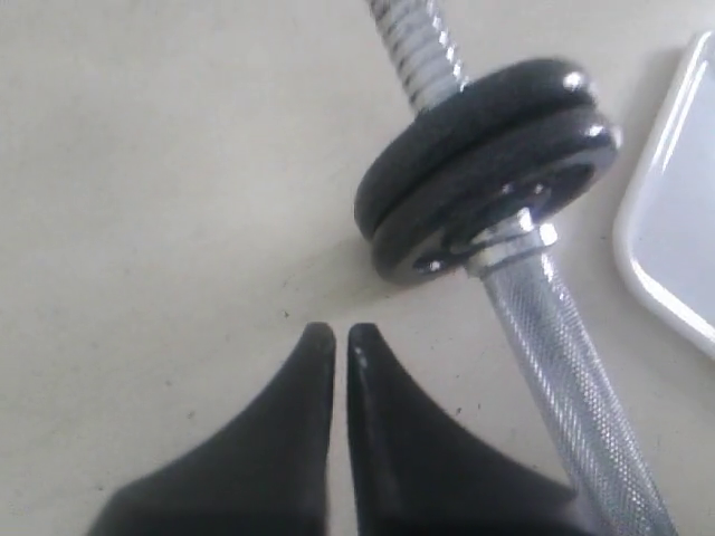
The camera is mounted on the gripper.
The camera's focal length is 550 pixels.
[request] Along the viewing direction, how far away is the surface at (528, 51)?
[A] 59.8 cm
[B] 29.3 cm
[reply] B
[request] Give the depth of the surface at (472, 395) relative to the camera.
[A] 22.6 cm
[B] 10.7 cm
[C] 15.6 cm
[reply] A
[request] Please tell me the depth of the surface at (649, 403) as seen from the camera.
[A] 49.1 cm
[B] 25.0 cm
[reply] B
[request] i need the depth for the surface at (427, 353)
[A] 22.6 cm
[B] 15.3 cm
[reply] A
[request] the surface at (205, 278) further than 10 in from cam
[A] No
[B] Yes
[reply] A
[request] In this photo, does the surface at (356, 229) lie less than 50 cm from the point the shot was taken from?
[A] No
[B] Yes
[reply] B
